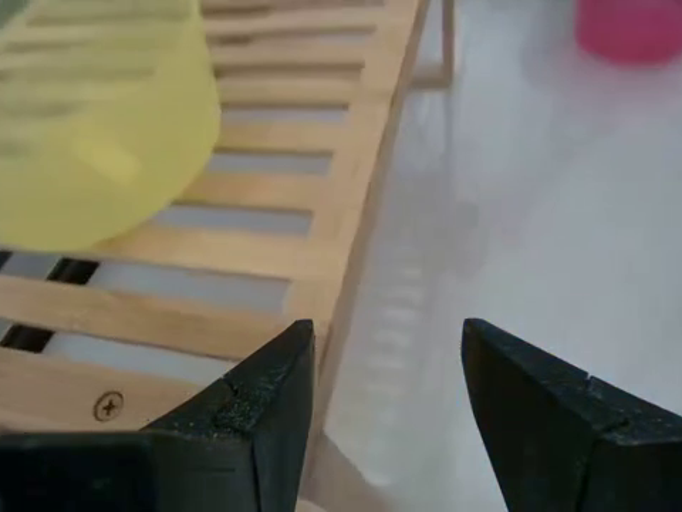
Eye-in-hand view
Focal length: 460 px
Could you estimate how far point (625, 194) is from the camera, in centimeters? 35.4 centimeters
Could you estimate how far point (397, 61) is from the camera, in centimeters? 19.6 centimeters
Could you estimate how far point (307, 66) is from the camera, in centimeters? 20.8 centimeters
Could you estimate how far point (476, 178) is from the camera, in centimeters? 39.2 centimeters
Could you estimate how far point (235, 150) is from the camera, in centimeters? 18.3 centimeters
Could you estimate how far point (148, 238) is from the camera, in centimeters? 16.0 centimeters
